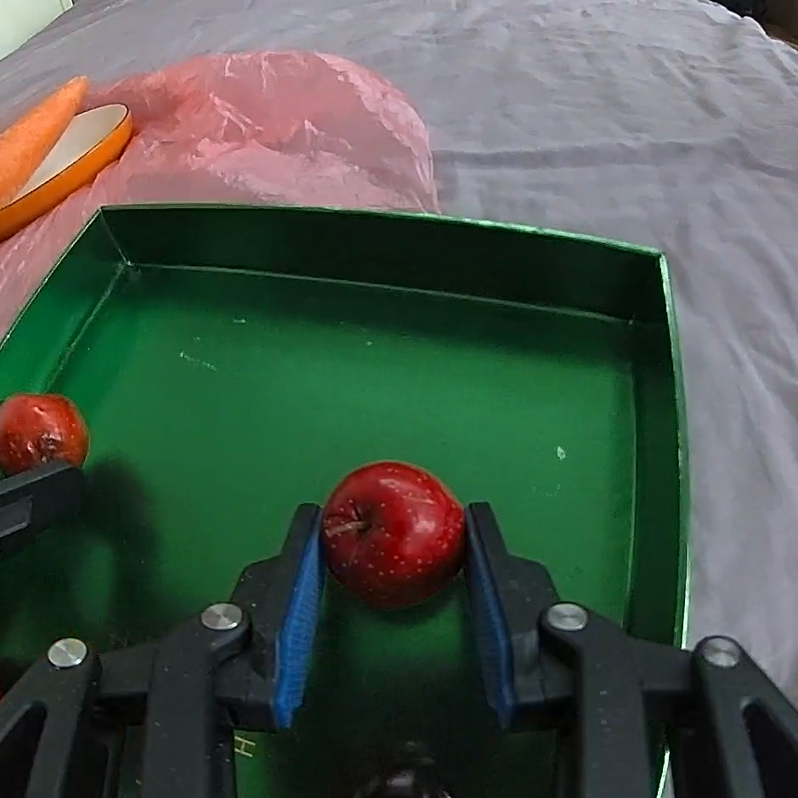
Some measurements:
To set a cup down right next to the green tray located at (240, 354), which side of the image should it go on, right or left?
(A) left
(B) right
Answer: (A) left
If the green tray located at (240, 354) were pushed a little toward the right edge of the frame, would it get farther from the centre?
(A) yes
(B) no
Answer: (B) no
